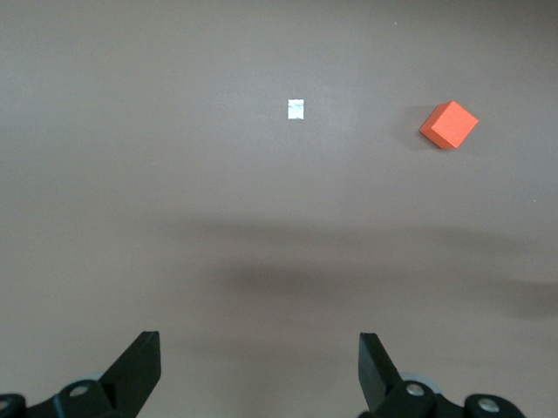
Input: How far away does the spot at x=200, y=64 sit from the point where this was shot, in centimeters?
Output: 51.9 cm
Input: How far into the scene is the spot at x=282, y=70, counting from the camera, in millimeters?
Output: 517 mm
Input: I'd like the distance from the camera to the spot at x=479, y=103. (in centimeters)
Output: 51.8 cm
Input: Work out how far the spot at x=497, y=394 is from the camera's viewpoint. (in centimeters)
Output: 59.8 cm
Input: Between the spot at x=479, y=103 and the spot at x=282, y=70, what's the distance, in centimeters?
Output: 30.9 cm
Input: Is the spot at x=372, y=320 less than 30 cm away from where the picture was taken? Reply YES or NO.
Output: NO
